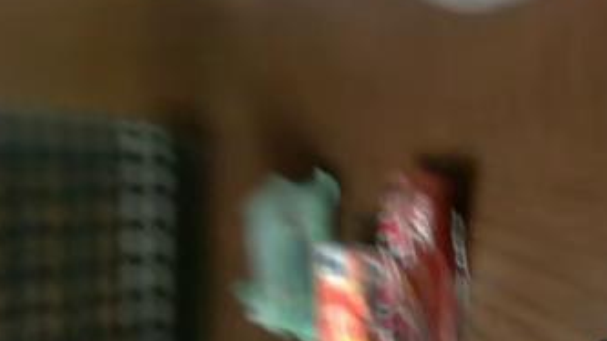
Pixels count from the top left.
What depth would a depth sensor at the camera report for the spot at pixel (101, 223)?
About 23.0 in from the camera.
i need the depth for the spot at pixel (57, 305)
The spot at pixel (57, 305) sits about 22.3 in away.
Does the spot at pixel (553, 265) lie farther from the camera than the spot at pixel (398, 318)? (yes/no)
No.
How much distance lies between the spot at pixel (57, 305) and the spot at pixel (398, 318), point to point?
15.3 in
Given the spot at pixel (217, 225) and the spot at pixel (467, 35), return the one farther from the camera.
That would be the spot at pixel (217, 225).
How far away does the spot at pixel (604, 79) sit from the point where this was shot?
Approximately 9.1 in.
